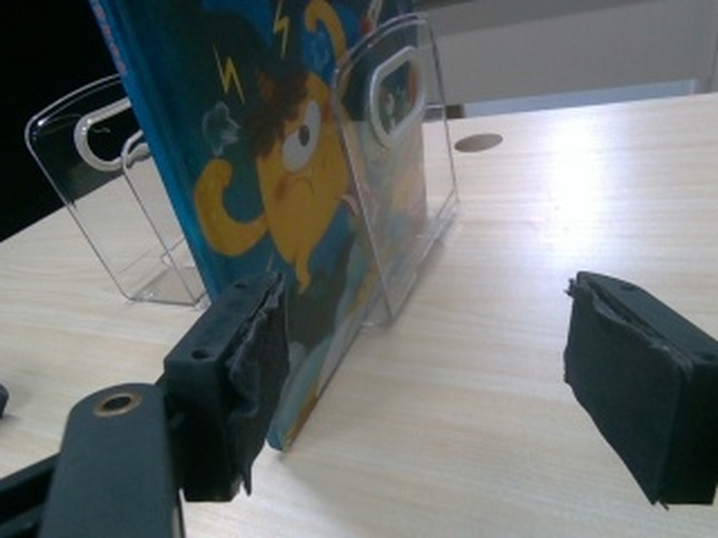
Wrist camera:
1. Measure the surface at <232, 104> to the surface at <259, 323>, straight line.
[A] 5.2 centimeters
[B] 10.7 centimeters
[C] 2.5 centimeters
B
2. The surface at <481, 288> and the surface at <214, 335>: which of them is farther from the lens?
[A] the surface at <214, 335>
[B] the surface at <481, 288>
B
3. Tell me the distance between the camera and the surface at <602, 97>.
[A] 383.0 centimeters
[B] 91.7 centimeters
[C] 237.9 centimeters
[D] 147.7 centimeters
D
